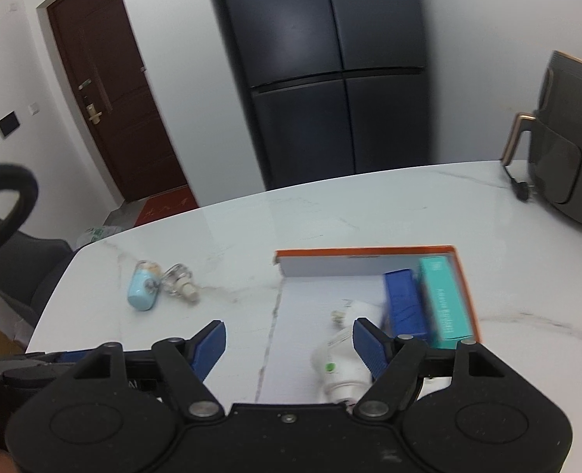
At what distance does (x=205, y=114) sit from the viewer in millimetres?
1104

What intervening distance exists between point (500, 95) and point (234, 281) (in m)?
1.000

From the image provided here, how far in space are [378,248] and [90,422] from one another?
1.080 ft

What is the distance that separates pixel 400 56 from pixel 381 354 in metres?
1.301

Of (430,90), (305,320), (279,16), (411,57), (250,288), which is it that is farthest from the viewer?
(430,90)

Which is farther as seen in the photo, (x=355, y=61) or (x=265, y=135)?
(x=265, y=135)

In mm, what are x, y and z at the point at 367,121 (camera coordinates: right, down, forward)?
(335, -512, 1191)

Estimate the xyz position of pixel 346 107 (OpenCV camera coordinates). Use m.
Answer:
(0.235, -0.555, 1.149)

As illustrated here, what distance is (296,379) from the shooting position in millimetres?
277

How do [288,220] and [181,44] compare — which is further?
[181,44]

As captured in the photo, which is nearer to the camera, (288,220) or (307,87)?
(288,220)

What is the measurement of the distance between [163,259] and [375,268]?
353 millimetres

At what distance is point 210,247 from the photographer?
477 mm

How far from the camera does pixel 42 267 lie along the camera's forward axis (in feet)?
3.243

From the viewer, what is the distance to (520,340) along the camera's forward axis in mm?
242

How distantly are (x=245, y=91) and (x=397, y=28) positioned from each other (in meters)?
0.705

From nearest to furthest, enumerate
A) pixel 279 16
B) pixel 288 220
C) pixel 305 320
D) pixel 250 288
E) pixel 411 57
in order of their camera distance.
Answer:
1. pixel 305 320
2. pixel 250 288
3. pixel 288 220
4. pixel 279 16
5. pixel 411 57

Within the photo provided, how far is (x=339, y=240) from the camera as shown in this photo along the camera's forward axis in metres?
0.428

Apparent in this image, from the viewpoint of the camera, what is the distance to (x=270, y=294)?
374mm

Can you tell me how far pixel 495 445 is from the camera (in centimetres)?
3.5

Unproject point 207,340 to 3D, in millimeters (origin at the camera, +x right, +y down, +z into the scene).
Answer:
(-32, 39, 104)

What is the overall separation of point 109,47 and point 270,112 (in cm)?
147.9

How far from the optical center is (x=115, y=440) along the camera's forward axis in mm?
38
